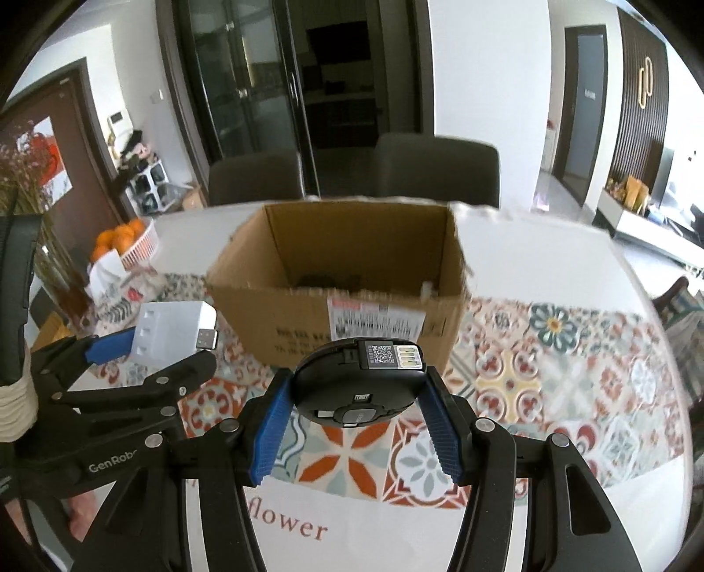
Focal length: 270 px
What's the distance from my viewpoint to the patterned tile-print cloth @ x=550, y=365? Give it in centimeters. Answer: 28.7 centimeters from the camera.
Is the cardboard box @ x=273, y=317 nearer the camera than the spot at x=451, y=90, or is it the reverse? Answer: the cardboard box @ x=273, y=317
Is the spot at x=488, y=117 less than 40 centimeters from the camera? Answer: nope
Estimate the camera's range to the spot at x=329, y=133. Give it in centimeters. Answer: Somewhere near 288.0 centimeters.
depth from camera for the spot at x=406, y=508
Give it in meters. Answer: Its depth is about 0.208 meters.
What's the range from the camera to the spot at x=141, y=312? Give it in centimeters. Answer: About 16.0 centimeters.
